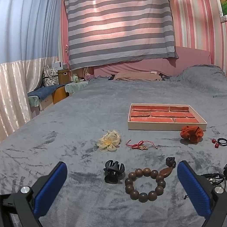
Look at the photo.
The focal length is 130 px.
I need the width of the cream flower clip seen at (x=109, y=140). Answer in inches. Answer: I'd put it at 3.2 in.
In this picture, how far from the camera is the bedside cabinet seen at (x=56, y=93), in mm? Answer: Its depth is about 1931 mm.
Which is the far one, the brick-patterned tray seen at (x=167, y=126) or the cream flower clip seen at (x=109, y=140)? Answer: The brick-patterned tray is further away.
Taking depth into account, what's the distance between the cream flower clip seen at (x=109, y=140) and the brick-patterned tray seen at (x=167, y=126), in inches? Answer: roughly 9.1 in
